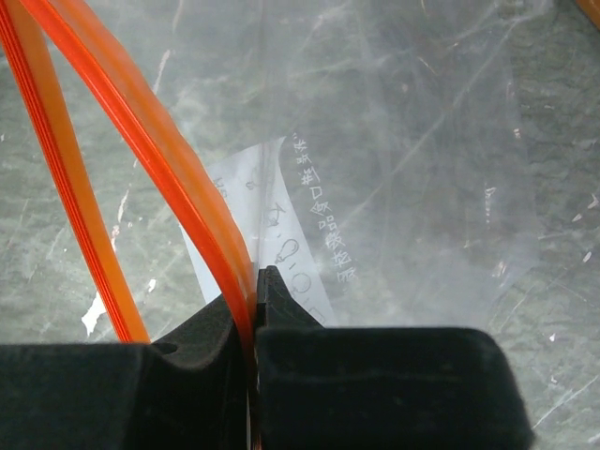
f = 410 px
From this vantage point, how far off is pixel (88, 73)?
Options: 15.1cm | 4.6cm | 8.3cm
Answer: 8.3cm
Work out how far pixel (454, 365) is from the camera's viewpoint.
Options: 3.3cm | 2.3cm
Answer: 3.3cm
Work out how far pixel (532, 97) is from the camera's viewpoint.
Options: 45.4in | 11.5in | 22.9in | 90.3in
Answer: 11.5in
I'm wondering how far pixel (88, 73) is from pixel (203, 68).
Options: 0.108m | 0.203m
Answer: 0.203m
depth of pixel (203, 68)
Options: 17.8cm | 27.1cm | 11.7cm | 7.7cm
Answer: 27.1cm
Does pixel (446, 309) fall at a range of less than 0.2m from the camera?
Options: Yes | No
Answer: No
